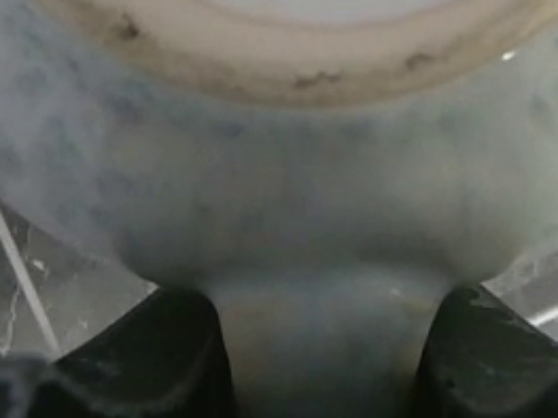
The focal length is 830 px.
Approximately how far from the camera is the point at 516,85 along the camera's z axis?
0.053m

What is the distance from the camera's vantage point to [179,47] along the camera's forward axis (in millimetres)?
52

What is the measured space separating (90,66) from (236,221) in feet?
0.050

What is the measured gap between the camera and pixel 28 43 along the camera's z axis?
0.182 feet

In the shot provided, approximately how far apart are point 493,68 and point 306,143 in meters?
0.013

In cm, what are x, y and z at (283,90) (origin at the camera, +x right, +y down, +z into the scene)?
(0.0, -0.8, 5.2)

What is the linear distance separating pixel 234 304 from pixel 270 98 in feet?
0.073

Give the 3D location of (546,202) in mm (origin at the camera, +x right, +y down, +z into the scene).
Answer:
(20, 0, 60)

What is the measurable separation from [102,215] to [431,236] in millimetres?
25

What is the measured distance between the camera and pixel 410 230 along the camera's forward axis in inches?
2.40

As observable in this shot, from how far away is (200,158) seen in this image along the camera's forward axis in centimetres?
5.7

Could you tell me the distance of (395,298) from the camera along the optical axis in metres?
0.067

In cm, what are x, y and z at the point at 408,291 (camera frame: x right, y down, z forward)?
(1.0, 0.7, 6.8)

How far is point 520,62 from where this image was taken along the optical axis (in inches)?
2.05

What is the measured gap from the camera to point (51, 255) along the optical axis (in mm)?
239

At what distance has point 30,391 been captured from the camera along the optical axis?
0.138 feet
